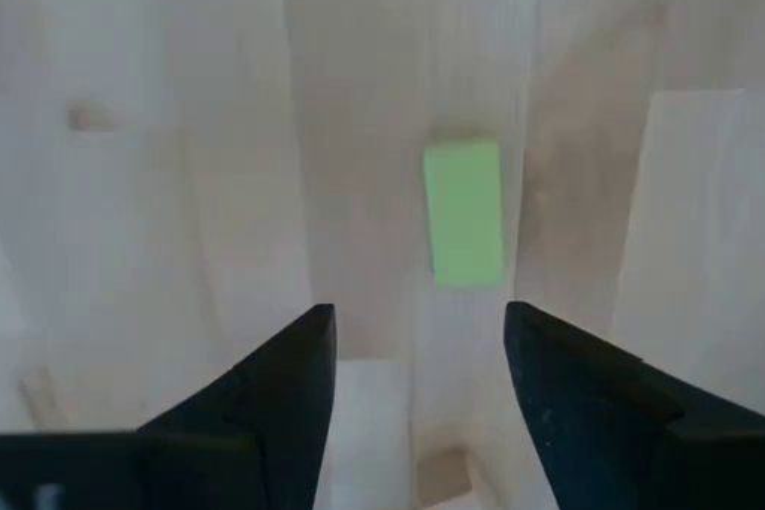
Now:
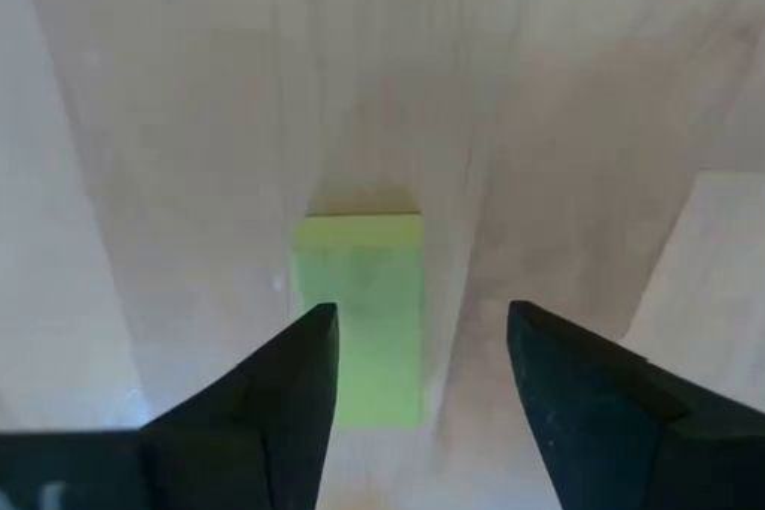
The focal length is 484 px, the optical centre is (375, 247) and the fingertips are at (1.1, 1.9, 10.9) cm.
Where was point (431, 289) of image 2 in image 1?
[501, 189]
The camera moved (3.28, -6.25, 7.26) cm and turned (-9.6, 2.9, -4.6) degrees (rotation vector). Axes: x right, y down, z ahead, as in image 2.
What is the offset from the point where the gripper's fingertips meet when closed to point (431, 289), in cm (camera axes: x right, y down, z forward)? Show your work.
In image 1: (501, 189)
Lens distortion: small
Corrected for the turn = (501, 189) rotated by (9.6, -2.9, 4.6) degrees = (486, 115)
Shift in y = 115 - 289 = -174 px
Pixels from centre = 115 - 247 = -132 px
Depth = (focal length · move down - pixels from centre · move ahead) / shift = (484 · (-6.25) - (-132) · 7.26) / (-174) = (-3025 - (-958.32)) / (-174) = -2066.68 / (-174) = 11.9 cm
Right of the camera = (x - centre x) · depth / focal length = (431 - 375) · 11.9 / 484 = 1.4 cm
Down from the camera = (y - centre y) · depth / focal length = (289 - 247) · 11.9 / 484 = 1.0 cm
Offset = (right, down, depth) - fingertips = (1.4, 1.0, 11.9) - (1.1, 1.9, 10.9) = (0.3, -0.9, 1.0) cm
Between the fingers? maybe
